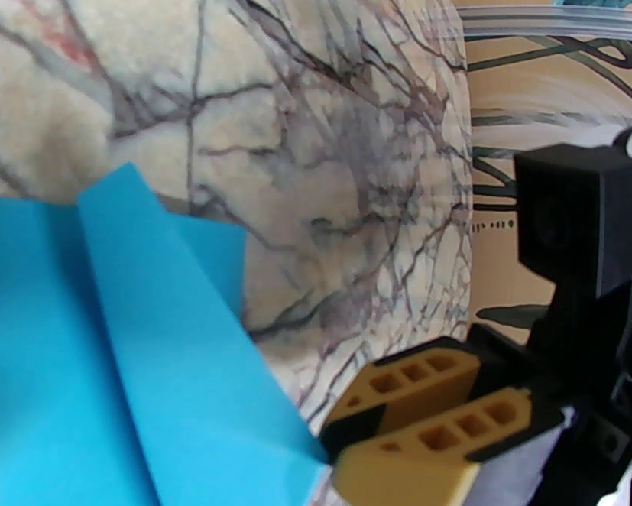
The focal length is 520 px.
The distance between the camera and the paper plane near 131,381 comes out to 12.0 centimeters.
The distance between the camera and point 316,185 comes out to 23.3 centimeters.
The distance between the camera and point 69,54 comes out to 10.8 centimeters.
